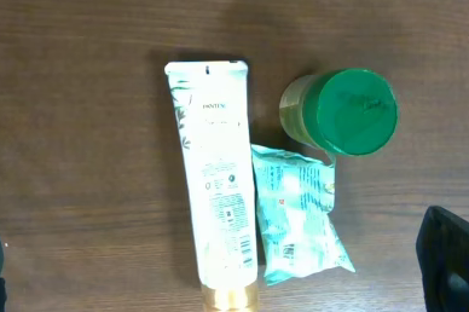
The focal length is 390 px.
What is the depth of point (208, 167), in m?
0.326
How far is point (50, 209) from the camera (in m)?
0.341
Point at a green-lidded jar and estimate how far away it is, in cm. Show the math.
Pixel: (337, 104)
Endpoints: (338, 71), (338, 152)
Apparent span = 152 − 71 = 81 px
True span ≈ 6.0 cm
Distance = focal length × true span ÷ apparent span = 390 × 6.0 ÷ 81 = 28.9 cm
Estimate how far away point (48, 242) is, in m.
0.341
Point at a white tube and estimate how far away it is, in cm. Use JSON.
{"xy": [208, 82], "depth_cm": 34.1}
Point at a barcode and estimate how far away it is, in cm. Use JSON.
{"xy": [245, 250], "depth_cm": 32.2}
